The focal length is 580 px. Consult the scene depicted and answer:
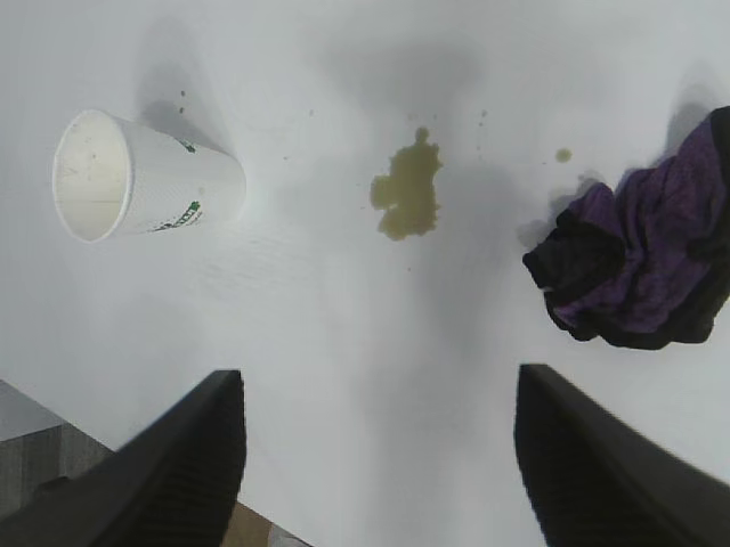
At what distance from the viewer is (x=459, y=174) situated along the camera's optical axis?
1.197ft

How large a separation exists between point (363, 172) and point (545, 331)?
0.160 m

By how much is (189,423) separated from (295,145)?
0.360 m

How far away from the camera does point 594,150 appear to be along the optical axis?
12.65 inches

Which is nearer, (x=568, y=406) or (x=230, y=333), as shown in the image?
(x=568, y=406)

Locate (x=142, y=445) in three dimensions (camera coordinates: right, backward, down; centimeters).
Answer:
(-3.4, -8.8, 2.8)

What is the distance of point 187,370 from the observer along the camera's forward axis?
493 mm

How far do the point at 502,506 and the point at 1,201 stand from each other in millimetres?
605

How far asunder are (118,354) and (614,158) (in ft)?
1.469

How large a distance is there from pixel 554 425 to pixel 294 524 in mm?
380

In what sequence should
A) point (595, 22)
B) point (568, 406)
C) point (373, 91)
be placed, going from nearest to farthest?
point (568, 406) < point (595, 22) < point (373, 91)

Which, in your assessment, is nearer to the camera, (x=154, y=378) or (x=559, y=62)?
(x=559, y=62)

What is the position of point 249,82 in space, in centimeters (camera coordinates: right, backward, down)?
(-9.3, -46.1, -14.0)

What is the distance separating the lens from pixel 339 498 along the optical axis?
412 mm

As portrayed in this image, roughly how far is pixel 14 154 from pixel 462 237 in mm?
528

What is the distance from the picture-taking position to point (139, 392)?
0.524 metres

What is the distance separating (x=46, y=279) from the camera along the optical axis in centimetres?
60.4

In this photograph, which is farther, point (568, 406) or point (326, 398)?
point (326, 398)

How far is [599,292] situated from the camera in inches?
11.53

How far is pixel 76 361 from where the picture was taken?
572 mm

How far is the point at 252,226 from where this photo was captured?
0.458m

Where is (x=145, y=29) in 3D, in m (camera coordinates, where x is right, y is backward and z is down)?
(-0.199, -0.527, -0.207)

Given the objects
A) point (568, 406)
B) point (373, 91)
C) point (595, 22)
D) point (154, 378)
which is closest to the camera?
point (568, 406)
